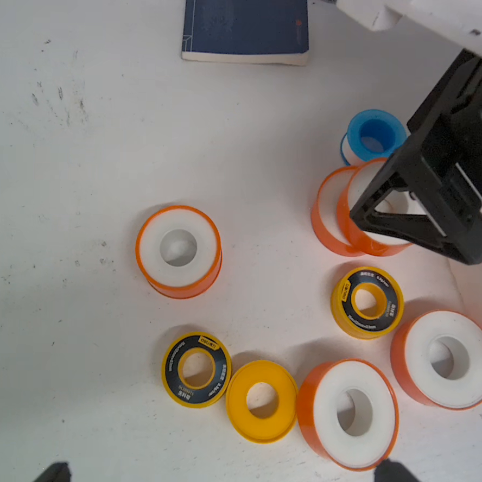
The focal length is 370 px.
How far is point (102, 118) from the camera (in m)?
0.357
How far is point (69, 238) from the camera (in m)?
0.325
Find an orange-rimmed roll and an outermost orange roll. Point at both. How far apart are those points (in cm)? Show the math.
Orange-rimmed roll: pixel (178, 239), depth ≈ 31.2 cm
Outermost orange roll: pixel (442, 352), depth ≈ 30.7 cm
Offset across the image ≈ 24.0 cm
Depth offset = 31.2 − 30.7 = 0.5 cm
Total distance = √(offset across the image² + depth offset²) = √(24.0² + 0.5²) = 24.0 cm
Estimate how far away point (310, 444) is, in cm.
26.8
